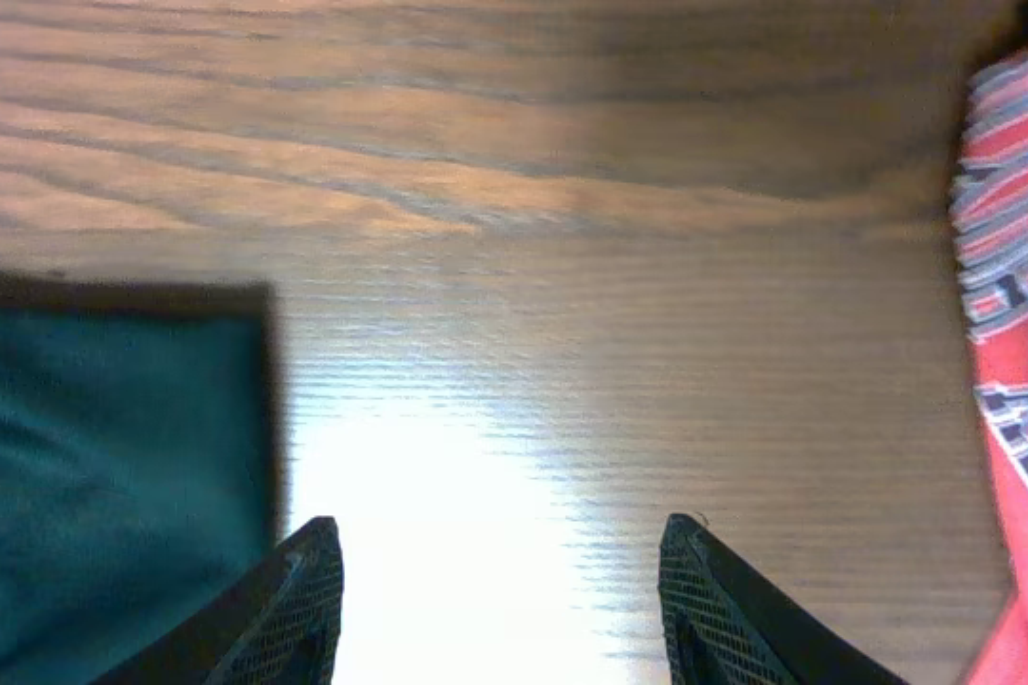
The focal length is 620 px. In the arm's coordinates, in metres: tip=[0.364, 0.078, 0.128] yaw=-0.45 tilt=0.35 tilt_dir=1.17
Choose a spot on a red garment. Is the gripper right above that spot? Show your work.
Red garment: pixel (1019, 189)
Going straight down, the gripper lands at: (506, 401)
Error right in the picture ≈ 0.172 m
Error up in the picture ≈ 0.078 m
Picture right, in the arm's axes = (cos(yaw), sin(yaw)) = (cos(-0.45), sin(-0.45)) = (0.900, -0.435)
Picture up, in the arm's axes = (-sin(yaw), cos(yaw)) = (0.435, 0.900)
Move = error right × picture right + error up × picture up = 0.172 × (0.900, -0.435) + 0.078 × (0.435, 0.900) = (0.189, -0.005) m
Goal = tip + move = (0.364, 0.078) + (0.189, -0.005) = (0.553, 0.073) m
Length of the move = √(0.189² + (-0.005)²) = 0.189 m
Lined up (within 0.02 m)? 0.189 ≥ 0.02, so no
